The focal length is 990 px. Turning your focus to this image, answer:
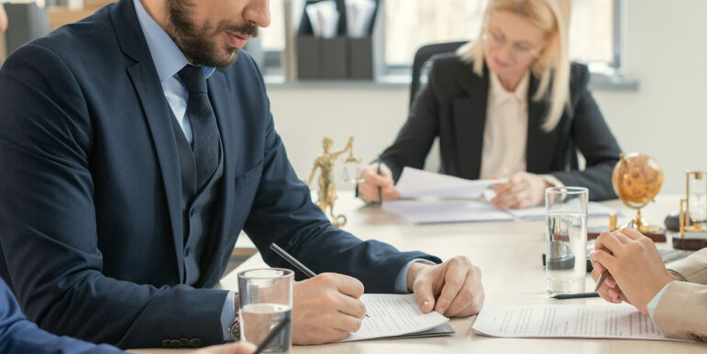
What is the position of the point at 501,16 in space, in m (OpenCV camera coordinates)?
(0.55, -0.59, 3.63)

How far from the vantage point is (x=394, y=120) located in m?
5.20

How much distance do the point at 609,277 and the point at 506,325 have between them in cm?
25

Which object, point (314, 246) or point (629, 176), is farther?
point (629, 176)

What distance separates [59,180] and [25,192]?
0.19ft

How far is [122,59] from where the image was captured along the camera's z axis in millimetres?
1898

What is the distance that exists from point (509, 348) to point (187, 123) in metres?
0.86

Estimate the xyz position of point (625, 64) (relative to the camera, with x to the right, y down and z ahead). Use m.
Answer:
(1.38, -0.57, 4.94)

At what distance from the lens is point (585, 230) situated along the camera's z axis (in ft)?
6.20

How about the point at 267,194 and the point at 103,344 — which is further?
the point at 267,194

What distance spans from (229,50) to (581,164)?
3677 millimetres

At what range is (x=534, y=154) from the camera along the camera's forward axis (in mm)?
3724

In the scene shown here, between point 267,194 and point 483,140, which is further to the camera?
point 483,140

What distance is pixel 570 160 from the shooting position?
381cm

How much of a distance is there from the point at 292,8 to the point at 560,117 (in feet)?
6.17

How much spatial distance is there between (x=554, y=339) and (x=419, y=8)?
13.2ft

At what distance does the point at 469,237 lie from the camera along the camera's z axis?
2496 millimetres

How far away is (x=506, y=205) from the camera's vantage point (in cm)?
287

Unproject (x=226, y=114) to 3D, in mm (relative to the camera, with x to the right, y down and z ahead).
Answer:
(-269, -134, 2105)

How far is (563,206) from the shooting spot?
199 cm

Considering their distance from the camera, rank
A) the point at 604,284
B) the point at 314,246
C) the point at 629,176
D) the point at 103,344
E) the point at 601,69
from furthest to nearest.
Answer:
the point at 601,69 → the point at 629,176 → the point at 314,246 → the point at 604,284 → the point at 103,344

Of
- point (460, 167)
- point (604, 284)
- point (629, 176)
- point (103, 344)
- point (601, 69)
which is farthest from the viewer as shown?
point (601, 69)

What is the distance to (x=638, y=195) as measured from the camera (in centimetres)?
258
